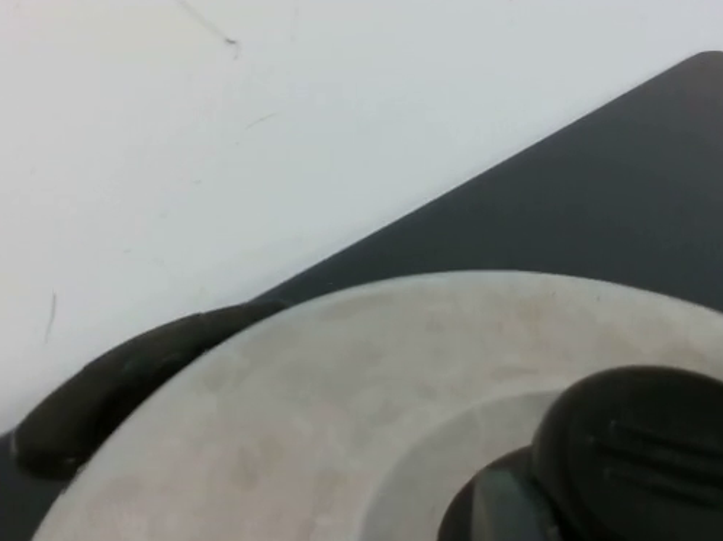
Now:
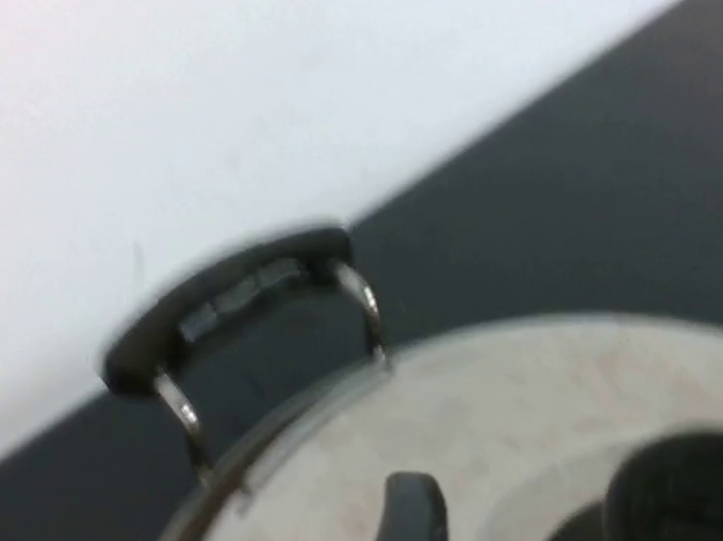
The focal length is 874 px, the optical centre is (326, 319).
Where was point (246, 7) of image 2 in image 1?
[208, 53]
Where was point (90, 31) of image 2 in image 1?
[43, 58]
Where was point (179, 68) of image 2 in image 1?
[132, 107]
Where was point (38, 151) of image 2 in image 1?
out of view
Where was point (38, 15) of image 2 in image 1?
out of view
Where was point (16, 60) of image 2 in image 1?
out of view
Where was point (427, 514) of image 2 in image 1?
on the gripper
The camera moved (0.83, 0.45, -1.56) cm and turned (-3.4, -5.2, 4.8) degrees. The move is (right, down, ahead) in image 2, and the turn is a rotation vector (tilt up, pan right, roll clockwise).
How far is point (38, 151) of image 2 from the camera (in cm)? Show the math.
Same point in image 1: out of view, so can't triangulate
Depth ≈ 34.4 cm
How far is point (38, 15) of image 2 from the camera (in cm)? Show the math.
Same point in image 1: out of view, so can't triangulate
Depth ≈ 31.1 cm
